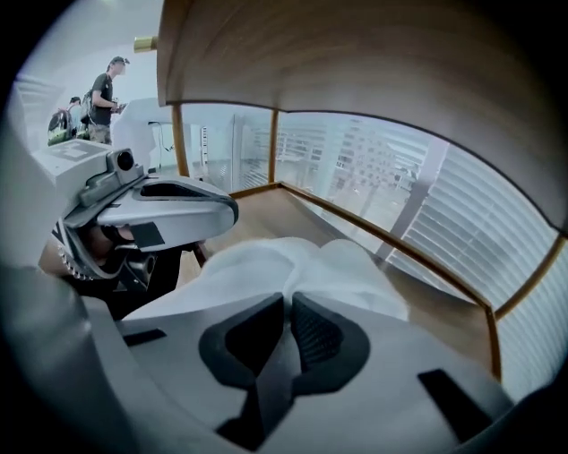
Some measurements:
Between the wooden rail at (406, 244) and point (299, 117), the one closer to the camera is the wooden rail at (406, 244).
